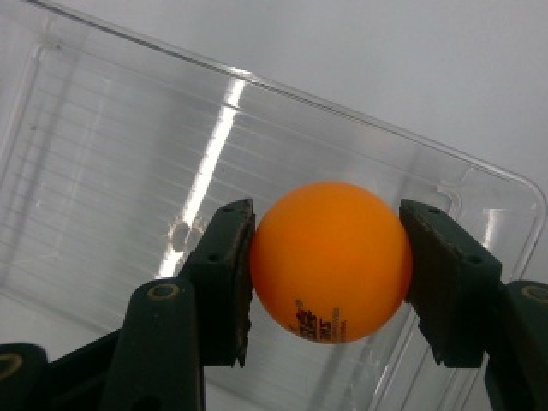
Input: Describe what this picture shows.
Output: A dark two-fingered gripper holds an orange ball with black printing over a clear plastic tray on a pale surface.
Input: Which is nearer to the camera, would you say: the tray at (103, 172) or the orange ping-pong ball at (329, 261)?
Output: The orange ping-pong ball
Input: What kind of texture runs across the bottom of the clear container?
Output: It has a series of parallel ridges or lines.
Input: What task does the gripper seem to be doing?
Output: It seems to be picking up a ball from a container or placing it into one.
